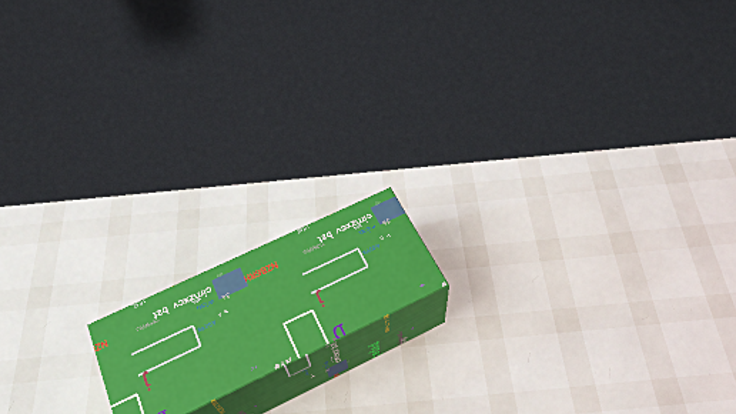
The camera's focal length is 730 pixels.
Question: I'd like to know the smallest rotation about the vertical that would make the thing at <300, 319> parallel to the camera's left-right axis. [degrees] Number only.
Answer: 26

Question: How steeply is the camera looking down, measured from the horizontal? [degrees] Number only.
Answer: 61

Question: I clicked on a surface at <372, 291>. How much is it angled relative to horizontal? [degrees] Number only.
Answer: 0

